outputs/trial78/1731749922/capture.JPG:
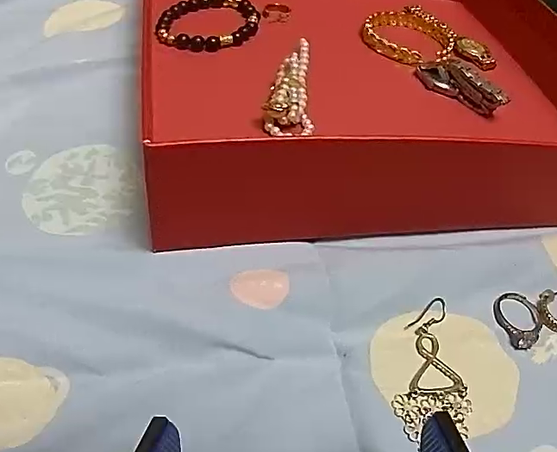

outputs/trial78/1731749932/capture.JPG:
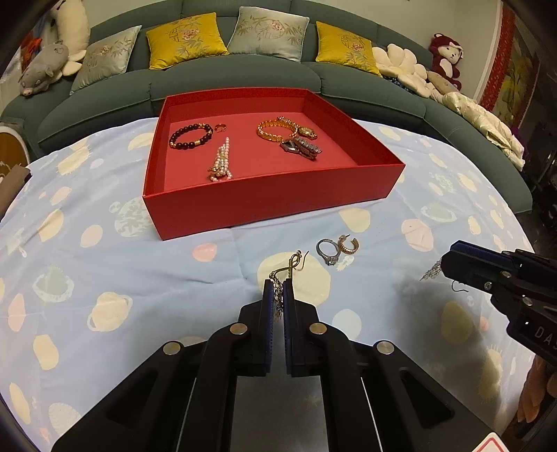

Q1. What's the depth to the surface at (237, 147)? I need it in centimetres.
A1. 25.2

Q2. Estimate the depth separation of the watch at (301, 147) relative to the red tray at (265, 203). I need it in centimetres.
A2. 8.5

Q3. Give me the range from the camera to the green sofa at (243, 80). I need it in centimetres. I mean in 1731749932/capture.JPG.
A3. 67.1

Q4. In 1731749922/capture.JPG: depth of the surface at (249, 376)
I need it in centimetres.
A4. 16.0

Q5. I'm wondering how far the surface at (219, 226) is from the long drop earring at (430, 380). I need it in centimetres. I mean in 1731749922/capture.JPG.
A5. 8.7

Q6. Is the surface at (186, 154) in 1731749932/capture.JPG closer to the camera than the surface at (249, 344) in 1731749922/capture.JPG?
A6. No.

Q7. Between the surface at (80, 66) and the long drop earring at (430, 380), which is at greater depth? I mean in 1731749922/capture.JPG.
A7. surface at (80, 66)

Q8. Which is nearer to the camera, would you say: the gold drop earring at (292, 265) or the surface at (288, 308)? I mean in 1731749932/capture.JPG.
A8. surface at (288, 308)

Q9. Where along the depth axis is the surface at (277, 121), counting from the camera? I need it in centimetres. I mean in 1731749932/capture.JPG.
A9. 30.0

